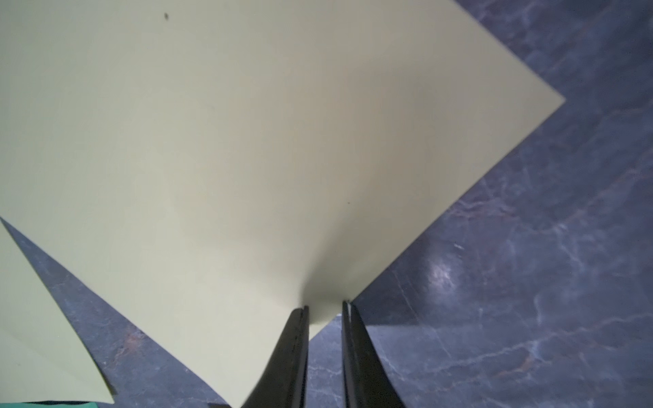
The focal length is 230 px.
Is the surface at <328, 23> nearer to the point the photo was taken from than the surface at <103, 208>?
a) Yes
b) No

a

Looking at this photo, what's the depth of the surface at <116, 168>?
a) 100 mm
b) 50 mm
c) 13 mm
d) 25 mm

a

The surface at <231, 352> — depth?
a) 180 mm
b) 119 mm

b

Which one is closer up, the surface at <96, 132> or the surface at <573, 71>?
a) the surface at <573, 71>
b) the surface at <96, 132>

a

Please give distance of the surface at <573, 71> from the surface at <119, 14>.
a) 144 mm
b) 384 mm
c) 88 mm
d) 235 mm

a

